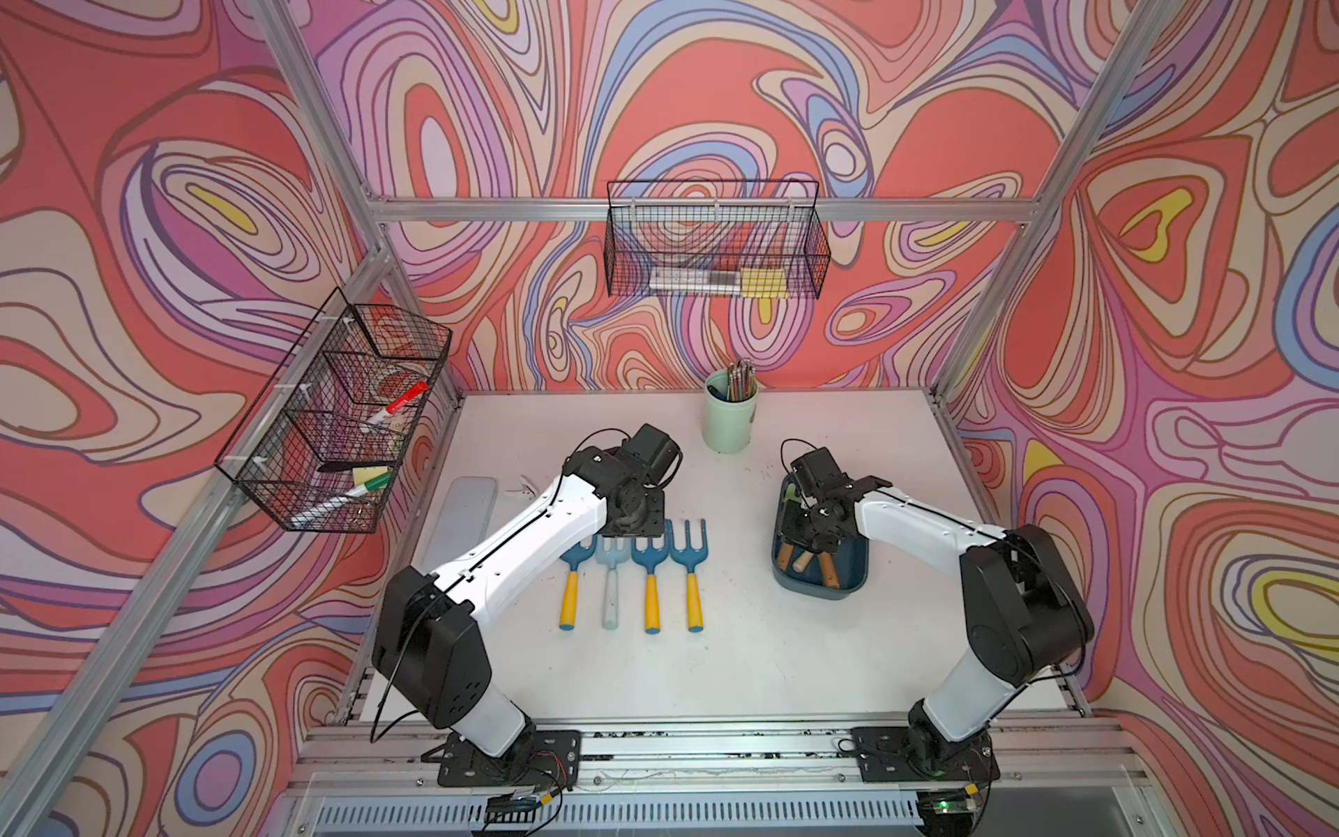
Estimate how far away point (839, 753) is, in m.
0.761
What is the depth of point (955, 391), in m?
1.227
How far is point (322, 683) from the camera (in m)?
0.820
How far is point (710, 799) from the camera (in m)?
0.721
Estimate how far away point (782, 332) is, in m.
1.152
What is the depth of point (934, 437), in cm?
115.9
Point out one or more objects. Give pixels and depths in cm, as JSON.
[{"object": "pens in cup", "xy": [740, 374], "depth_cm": 101.1}, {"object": "aluminium front rail", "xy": [775, 777], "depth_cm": 74.3}, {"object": "yellow item in basket", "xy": [773, 280], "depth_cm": 93.6}, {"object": "clear box in basket", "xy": [683, 280], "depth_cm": 83.5}, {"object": "black wire side basket", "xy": [319, 450], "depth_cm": 75.2}, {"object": "green circuit board", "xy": [512, 807], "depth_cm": 71.5}]
